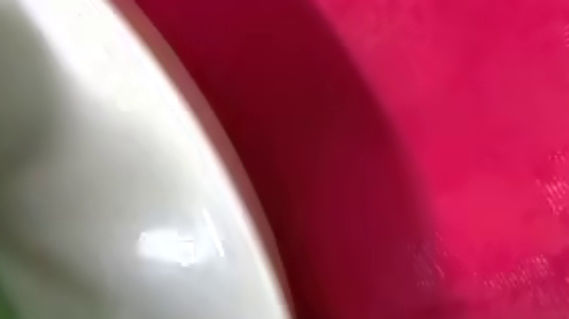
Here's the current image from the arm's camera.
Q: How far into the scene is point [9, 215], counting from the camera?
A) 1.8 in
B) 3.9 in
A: B
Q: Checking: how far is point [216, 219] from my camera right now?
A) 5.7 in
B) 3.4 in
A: B
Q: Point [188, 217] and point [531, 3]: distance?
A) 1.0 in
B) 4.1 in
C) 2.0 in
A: C
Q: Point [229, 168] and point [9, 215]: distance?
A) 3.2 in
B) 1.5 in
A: B
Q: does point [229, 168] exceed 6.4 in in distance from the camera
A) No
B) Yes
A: A
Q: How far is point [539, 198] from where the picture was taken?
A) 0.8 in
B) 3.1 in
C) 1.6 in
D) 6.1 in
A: B
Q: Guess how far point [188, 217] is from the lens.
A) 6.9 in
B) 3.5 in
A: B
